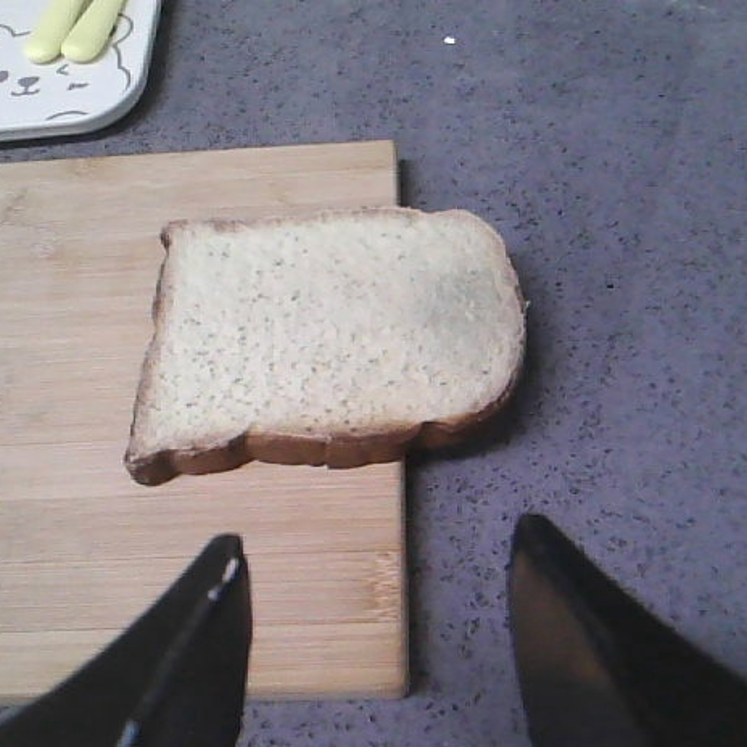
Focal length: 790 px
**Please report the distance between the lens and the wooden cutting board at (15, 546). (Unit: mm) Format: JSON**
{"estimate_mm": 269}

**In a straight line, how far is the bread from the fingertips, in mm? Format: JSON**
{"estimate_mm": 173}

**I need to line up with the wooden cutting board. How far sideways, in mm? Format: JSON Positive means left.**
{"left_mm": 123}

